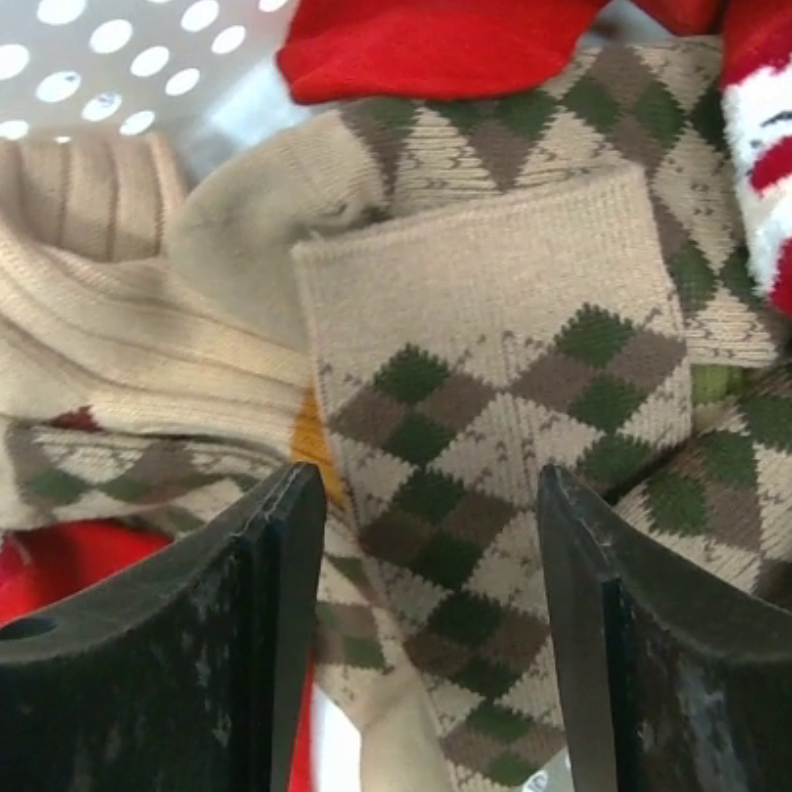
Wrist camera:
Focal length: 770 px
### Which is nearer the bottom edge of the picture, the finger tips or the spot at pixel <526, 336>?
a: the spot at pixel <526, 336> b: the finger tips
b: the finger tips

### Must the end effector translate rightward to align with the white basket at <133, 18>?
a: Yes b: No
b: No

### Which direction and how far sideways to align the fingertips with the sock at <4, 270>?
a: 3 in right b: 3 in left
b: 3 in left

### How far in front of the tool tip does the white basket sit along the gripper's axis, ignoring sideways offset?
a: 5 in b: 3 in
b: 3 in

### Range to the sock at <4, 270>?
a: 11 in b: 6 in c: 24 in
b: 6 in

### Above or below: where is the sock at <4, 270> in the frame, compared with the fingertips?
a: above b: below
a: above

